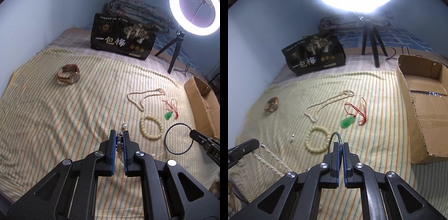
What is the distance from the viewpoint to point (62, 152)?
16.5cm

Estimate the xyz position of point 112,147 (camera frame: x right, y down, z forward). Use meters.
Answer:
(0.002, 0.033, 0.087)

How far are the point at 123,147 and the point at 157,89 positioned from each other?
0.250 metres

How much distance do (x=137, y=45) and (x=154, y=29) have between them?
95 mm

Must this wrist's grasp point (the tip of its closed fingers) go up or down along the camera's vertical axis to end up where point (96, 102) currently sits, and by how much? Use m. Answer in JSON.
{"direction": "up", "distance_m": 0.047}

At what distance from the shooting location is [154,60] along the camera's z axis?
396mm

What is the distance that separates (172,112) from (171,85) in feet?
0.420

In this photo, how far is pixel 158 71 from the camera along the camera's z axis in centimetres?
35.2

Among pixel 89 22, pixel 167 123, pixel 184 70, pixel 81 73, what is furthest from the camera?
pixel 89 22

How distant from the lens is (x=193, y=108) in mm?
272

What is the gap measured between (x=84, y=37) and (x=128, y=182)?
558 millimetres

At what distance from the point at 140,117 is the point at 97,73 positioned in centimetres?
16.4

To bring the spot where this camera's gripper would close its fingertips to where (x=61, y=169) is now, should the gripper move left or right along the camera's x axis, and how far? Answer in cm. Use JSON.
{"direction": "left", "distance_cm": 4.5}

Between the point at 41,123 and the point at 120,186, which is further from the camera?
the point at 41,123

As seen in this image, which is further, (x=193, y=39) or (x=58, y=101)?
(x=193, y=39)

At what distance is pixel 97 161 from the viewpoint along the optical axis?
7.3 cm

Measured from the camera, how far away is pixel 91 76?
0.268 meters

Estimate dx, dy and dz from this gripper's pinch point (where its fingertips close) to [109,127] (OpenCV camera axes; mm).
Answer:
(-11, 4, 76)

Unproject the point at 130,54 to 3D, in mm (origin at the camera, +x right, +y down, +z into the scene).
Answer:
(75, -215, 356)

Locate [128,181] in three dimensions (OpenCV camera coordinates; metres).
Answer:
(0.031, 0.135, 0.159)

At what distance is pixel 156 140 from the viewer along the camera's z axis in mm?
209

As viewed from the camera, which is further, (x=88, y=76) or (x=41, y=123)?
(x=88, y=76)

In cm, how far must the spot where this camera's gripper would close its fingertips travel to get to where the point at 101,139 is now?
7.1

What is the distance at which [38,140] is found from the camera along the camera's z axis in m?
0.163

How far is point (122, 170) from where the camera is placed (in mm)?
170

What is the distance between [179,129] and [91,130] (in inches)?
8.86

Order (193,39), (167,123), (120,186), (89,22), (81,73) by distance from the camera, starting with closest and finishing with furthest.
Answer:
(120,186), (167,123), (81,73), (89,22), (193,39)
